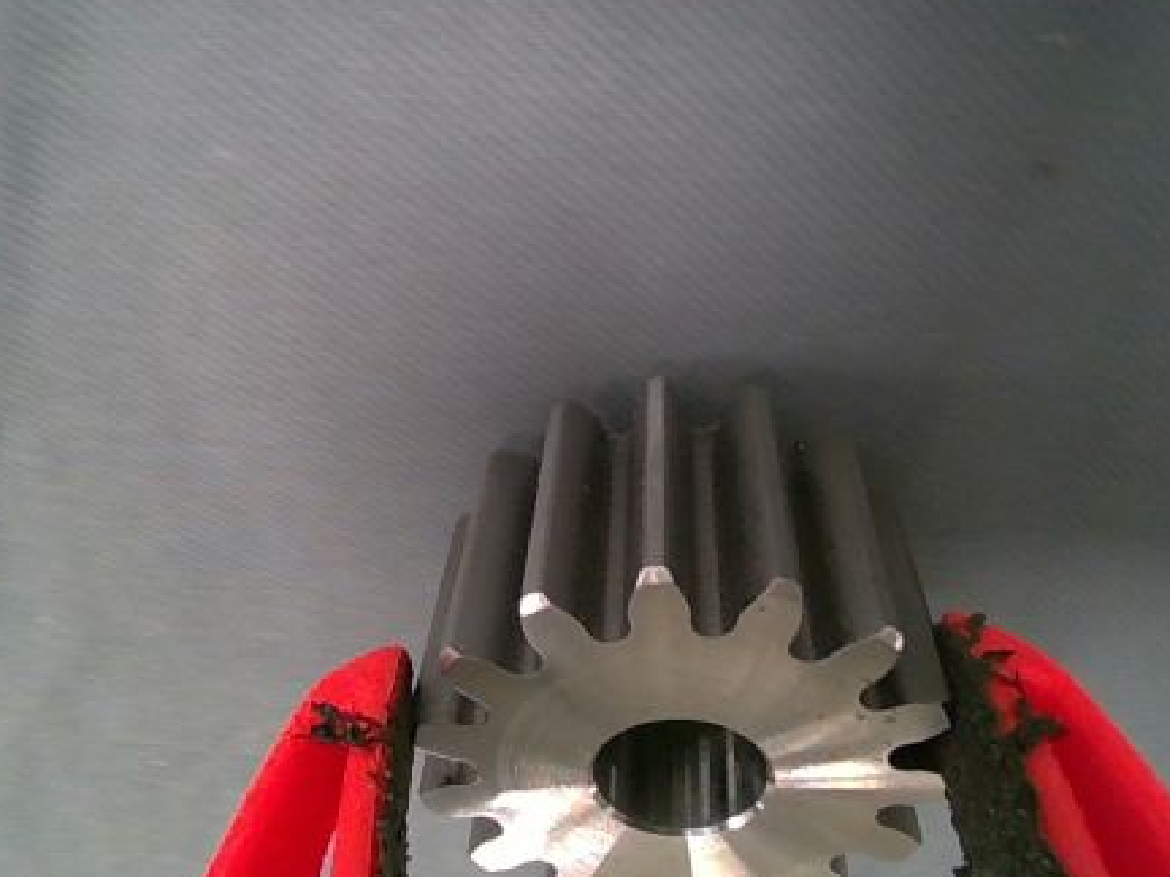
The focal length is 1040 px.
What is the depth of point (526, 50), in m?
0.089
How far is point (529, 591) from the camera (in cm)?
8.0
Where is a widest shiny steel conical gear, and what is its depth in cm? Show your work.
Position in the image: (675, 607)
Edge pixels: (435, 645), (936, 664)
Size in the image = √((936 − 435)² + (664 − 645)²) = 501 px
Actual size ≈ 4.1 cm
Distance from the camera = focal length × actual size ÷ size in the image = 1040 × 4.1 ÷ 501 = 8.5 cm
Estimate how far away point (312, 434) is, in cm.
11.3
